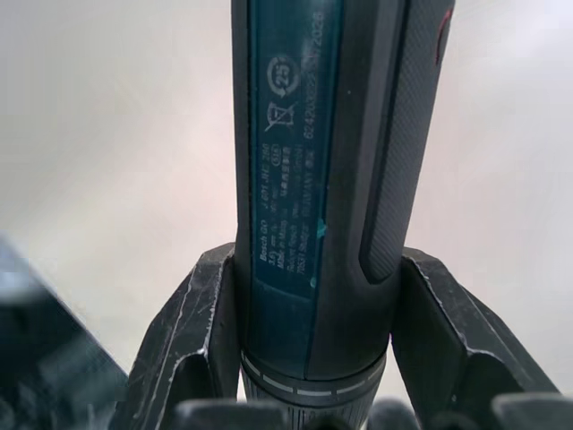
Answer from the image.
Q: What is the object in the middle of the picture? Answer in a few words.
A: a Bosch electric screwdriver
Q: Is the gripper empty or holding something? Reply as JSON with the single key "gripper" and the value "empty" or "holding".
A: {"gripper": "holding"}
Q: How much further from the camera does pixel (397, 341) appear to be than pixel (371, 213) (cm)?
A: 2.3
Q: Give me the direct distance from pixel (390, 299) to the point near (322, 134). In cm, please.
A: 3.9
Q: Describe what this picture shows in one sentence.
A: A dark teal and black Bosch electric screwdriver is held between black gripper fingers above a pale, blurry surface.
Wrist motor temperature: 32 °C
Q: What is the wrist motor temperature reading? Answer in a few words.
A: 32 °C
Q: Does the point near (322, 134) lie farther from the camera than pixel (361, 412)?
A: Nope
